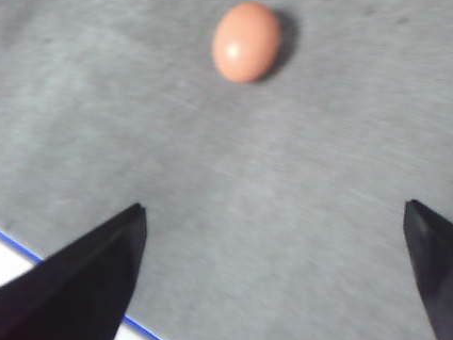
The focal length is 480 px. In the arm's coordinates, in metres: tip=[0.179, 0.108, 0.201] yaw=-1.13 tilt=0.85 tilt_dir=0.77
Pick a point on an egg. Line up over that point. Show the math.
Egg: at (246, 42)
Spot straight below the gripper: (382, 275)
Gap right in the image ~ -0.069 m
Gap up in the image ~ 0.143 m
Image right, in the arm's axes = (cos(yaw), sin(yaw)) = (cos(-1.13), sin(-1.13)) = (0.427, -0.904)
Image up, in the arm's axes = (-sin(yaw), cos(yaw)) = (0.904, 0.427)
Move = gap right * image right + gap up * image up = -0.069 * (0.427, -0.904) + 0.143 * (0.904, 0.427) = (0.100, 0.123) m
Goal = tip + move = (0.179, 0.108) + (0.100, 0.123) = (0.279, 0.231) m
Distance to move = sqrt(0.100**2 + 0.123**2) = 0.159 m
Lined up before moving (within 0.02 m)? 0.159 >= 0.02, so no
